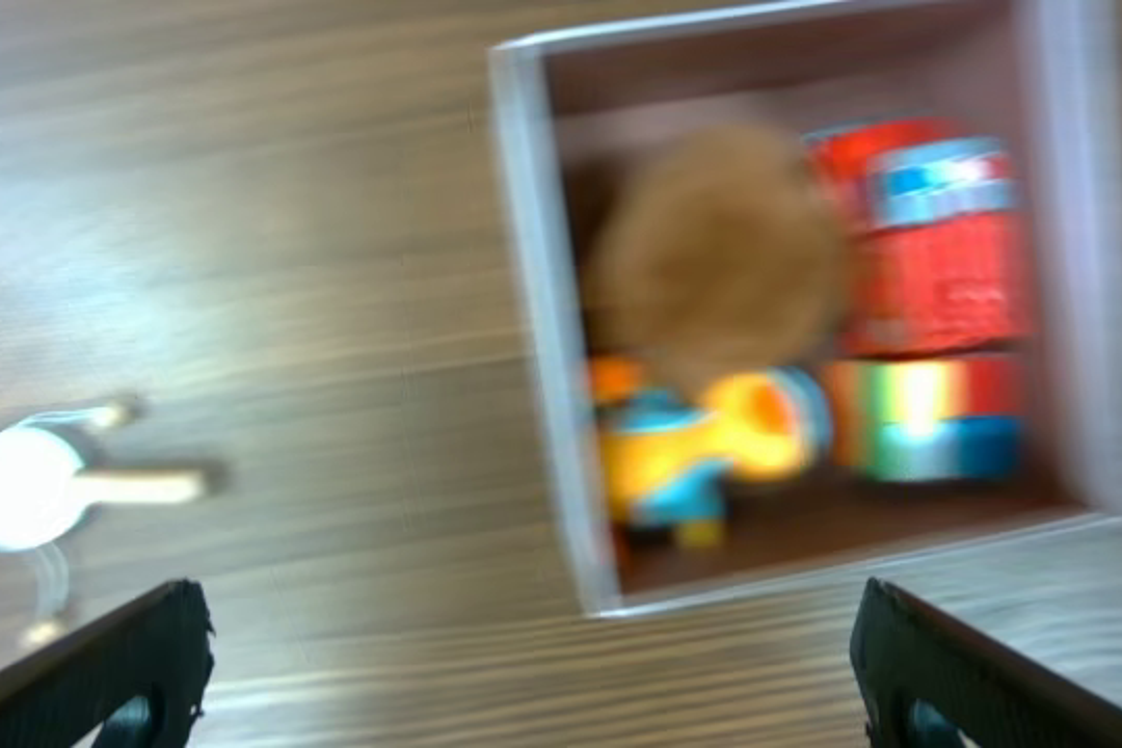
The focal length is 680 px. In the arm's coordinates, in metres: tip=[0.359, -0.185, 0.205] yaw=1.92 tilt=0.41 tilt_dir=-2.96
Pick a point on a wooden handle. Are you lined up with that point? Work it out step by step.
Wooden handle: pixel (98, 487)
Going straight down, the gripper lands at: (498, 422)
Error right in the picture: about -0.173 m
Error up in the picture: about -0.027 m
Picture right, in the arm's axes = (cos(yaw), sin(yaw)) = (cos(1.92), sin(1.92)) = (-0.342, 0.940)
Picture up, in the arm's axes = (-sin(yaw), cos(yaw)) = (-0.940, -0.342)
Move = error right * picture right + error up * picture up = -0.173 * (-0.342, 0.940) + (-0.027) * (-0.940, -0.342) = (0.085, -0.153) m
Target = tip + move = (0.359, -0.185) + (0.085, -0.153) = (0.444, -0.338) m
Length of the move = sqrt(0.085^2 + (-0.153)^2) = 0.175 m
Lined up (within 0.02 m)? 0.175 >= 0.02, so no
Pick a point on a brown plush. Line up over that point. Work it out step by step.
Brown plush: pixel (715, 269)
Going straight down, the gripper lands at: (498, 422)
Error right in the picture: about 0.075 m
Error up in the picture: about 0.064 m
Picture right, in the arm's axes = (cos(yaw), sin(yaw)) = (cos(1.92), sin(1.92)) = (-0.342, 0.940)
Picture up, in the arm's axes = (-sin(yaw), cos(yaw)) = (-0.940, -0.342)
Move = error right * picture right + error up * picture up = 0.075 * (-0.342, 0.940) + 0.064 * (-0.940, -0.342) = (-0.086, 0.049) m
Target = tip + move = (0.359, -0.185) + (-0.086, 0.049) = (0.273, -0.136) m
Length of the move = sqrt((-0.086)^2 + 0.049^2) = 0.099 m
Lined up to begin with (within 0.02 m)? 0.099 >= 0.02, so no
